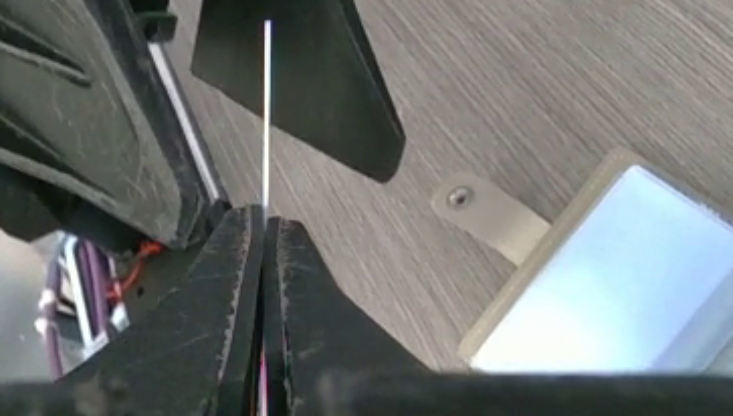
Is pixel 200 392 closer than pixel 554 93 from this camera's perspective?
Yes

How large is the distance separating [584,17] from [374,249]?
0.139m

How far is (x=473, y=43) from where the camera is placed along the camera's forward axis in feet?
1.364

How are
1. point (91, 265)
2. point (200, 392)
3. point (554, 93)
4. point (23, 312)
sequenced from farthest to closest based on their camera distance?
point (23, 312) > point (91, 265) > point (554, 93) > point (200, 392)

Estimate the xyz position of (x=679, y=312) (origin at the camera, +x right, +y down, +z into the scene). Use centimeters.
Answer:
(10.3, 3.4, 30.6)

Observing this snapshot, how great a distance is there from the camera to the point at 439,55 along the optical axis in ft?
1.399

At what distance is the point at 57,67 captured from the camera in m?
0.167

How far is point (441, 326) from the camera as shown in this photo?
0.376 meters

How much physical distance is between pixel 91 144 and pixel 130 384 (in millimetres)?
102

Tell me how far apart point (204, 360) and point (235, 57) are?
16.6cm

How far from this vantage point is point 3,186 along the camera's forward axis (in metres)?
0.396

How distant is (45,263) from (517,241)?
0.350 metres

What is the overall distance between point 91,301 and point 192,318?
461 millimetres

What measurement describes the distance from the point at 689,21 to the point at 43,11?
0.880 ft

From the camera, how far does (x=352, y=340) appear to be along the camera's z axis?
92 mm

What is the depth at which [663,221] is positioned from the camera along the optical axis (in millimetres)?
319

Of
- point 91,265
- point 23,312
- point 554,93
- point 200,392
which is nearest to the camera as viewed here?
point 200,392

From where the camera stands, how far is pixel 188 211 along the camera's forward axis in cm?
16.1

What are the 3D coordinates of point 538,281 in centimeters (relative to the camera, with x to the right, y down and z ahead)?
(6.3, 2.7, 34.0)

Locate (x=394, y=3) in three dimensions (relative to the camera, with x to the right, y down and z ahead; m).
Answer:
(0.014, -0.109, 0.458)

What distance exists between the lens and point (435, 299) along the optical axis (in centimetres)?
38.2

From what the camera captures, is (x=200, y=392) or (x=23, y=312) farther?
(x=23, y=312)
